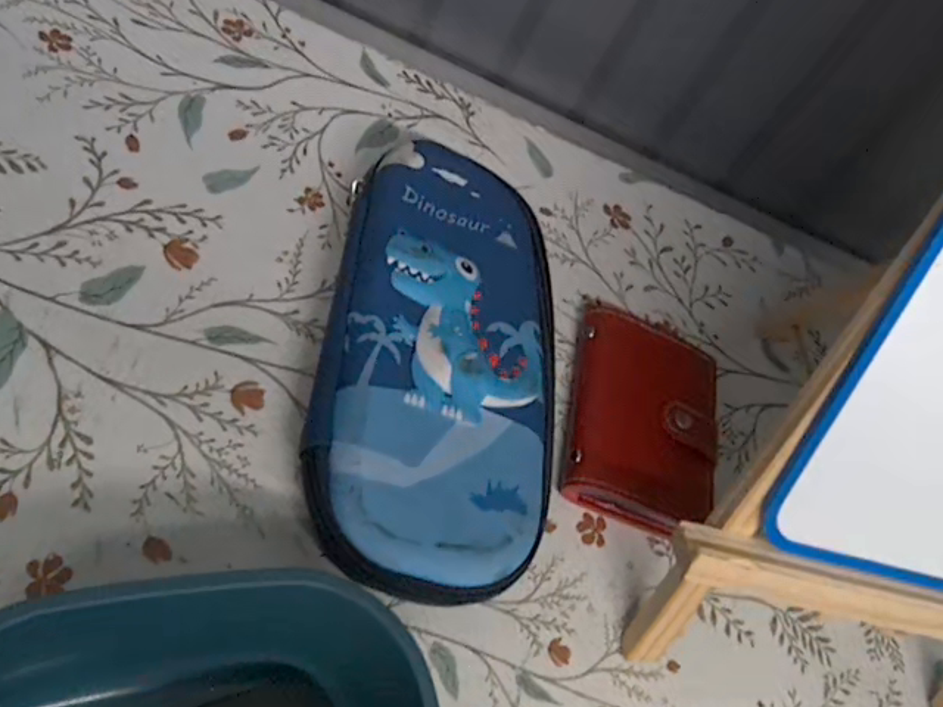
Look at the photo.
> Estimate the blue dinosaur case's real width, not how big it looks in the image. I need it in centimetres. Format: JSON
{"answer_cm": 11}
> depth of the blue dinosaur case
I need it in centimetres. Format: JSON
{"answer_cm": 44}
> Can u tell how long the blue dinosaur case is
I need it in centimetres. Format: JSON
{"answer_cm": 22}
